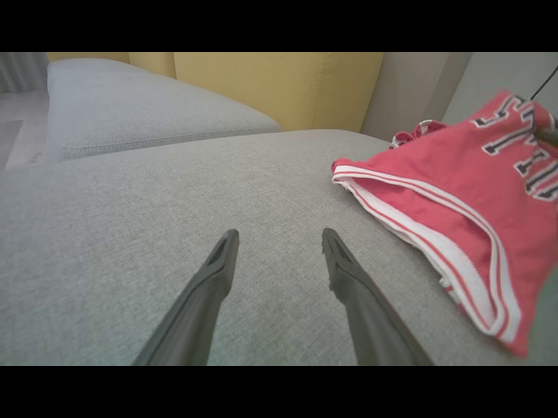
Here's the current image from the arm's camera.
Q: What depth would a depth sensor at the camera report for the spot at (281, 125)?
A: The spot at (281, 125) sits about 693 mm away.
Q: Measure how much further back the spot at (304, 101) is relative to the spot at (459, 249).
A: Around 474 mm deeper.
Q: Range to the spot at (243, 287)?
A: I'd say 120 mm.
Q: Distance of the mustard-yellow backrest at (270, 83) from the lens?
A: Approximately 677 mm.
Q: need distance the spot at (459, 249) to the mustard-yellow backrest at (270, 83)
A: My estimate is 715 mm.
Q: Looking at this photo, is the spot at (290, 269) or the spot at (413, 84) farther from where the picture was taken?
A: It would be the spot at (413, 84).
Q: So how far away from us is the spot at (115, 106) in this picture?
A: Around 489 mm.
